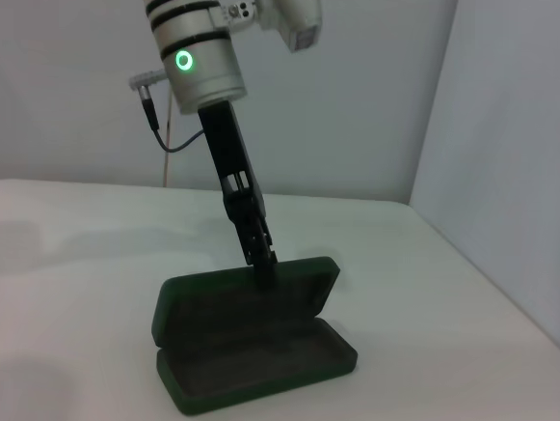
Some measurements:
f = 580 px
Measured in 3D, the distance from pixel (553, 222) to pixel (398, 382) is ten inches.
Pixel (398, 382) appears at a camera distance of twenty inches.
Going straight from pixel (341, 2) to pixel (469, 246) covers fourteen inches.
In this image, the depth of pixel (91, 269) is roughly twenty-three inches.
